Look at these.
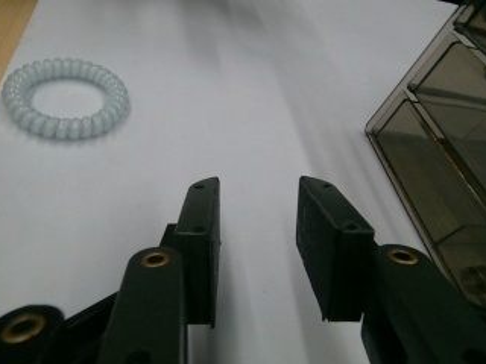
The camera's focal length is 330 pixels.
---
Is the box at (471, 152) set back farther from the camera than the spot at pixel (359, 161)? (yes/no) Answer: no
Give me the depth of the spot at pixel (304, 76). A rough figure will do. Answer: approximately 23 cm
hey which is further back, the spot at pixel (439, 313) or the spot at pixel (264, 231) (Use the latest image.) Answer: the spot at pixel (264, 231)
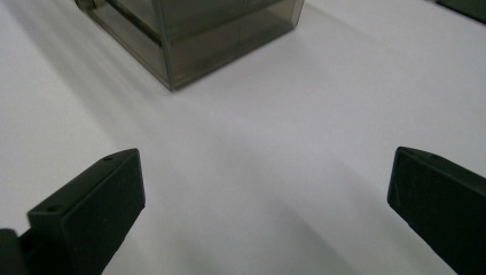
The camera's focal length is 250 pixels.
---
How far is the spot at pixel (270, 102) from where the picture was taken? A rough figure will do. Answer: approximately 17 cm
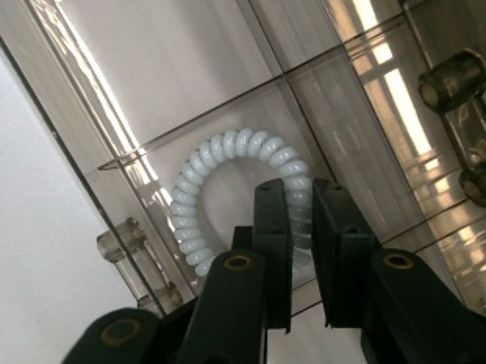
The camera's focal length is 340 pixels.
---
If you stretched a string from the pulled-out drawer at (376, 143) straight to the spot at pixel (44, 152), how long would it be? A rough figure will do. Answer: approximately 12 cm
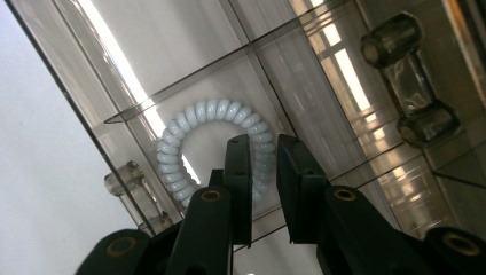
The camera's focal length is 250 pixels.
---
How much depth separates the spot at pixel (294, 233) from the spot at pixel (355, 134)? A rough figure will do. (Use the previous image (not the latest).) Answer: approximately 3 cm
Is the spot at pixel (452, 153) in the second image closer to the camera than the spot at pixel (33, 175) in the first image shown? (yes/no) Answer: no
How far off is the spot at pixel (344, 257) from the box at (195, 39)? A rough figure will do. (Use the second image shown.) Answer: approximately 15 cm
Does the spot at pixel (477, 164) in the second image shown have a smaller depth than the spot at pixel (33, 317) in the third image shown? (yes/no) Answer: no
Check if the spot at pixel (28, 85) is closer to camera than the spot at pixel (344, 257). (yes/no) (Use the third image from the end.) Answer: no
